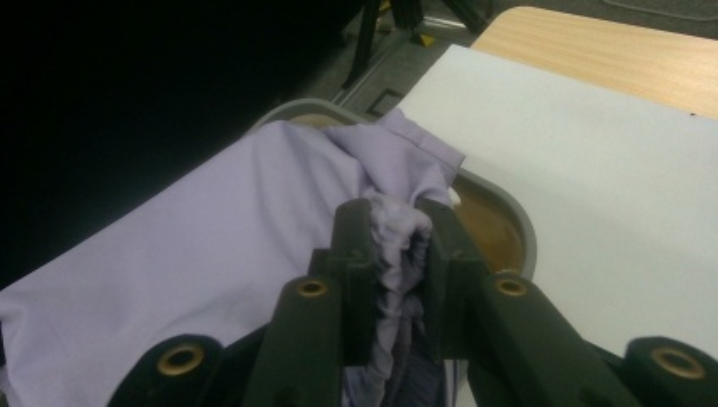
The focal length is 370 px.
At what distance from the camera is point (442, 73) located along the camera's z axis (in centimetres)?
34.4

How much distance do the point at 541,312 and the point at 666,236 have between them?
221mm

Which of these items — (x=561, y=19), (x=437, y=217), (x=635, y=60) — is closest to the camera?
(x=437, y=217)

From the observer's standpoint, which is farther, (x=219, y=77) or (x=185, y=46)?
(x=219, y=77)

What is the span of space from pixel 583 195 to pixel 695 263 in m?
0.069

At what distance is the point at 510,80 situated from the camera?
0.317m

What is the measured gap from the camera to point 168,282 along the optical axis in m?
0.170

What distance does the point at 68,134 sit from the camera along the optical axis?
0.783m

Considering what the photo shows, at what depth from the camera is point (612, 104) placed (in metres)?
0.276

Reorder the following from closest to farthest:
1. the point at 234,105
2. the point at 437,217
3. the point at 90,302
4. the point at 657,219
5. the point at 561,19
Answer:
the point at 437,217 → the point at 90,302 → the point at 657,219 → the point at 561,19 → the point at 234,105

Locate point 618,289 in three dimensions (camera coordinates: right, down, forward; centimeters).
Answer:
(15.5, 5.0, 21.6)

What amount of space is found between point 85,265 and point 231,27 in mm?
1026

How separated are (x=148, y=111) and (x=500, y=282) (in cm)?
102.7

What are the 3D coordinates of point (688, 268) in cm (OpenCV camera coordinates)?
(19.1, 3.7, 21.1)

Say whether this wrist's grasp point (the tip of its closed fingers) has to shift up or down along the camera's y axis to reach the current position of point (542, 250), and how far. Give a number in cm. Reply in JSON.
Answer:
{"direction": "down", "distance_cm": 2.1}

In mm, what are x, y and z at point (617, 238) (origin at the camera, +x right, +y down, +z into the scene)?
(164, 21, 230)

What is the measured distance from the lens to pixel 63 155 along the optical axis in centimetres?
79.0

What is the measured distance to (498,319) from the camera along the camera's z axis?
0.206 feet

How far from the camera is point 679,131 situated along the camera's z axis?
25.0 cm

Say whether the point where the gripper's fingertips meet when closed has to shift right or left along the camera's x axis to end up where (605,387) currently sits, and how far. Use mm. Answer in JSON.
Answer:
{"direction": "right", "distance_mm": 24}

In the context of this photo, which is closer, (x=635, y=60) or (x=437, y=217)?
(x=437, y=217)

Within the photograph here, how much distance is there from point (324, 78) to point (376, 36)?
0.270 metres

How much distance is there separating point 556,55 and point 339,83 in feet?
3.808

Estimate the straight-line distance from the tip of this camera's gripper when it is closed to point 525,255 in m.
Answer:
0.081

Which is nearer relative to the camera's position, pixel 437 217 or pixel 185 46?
pixel 437 217

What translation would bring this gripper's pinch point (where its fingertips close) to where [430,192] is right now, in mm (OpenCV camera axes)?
(15, -12, 9)

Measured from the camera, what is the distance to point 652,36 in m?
0.319
